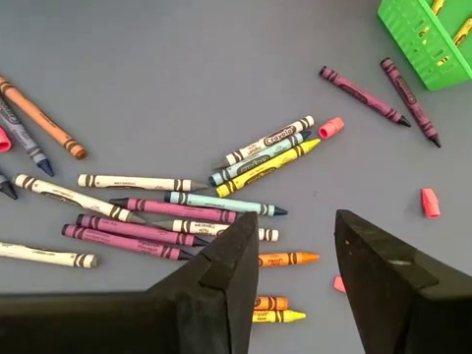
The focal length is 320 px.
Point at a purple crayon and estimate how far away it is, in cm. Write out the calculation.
Pixel: (388, 67)
Opposite edges: (384, 59), (440, 147)
Size in pixels = √((440 - 384)² + (147 - 59)²) = 104 px
Real size ≈ 9.1 cm
Distance from the camera = focal length · real size / size in pixels = 320 · 9.1 / 104 = 28.0 cm
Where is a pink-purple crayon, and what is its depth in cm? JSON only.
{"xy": [157, 250], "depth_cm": 22.3}
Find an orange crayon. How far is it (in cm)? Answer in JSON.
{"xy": [0, 83], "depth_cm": 22.1}
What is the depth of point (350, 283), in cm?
9.1
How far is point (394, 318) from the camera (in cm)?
6.6
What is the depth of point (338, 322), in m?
0.245
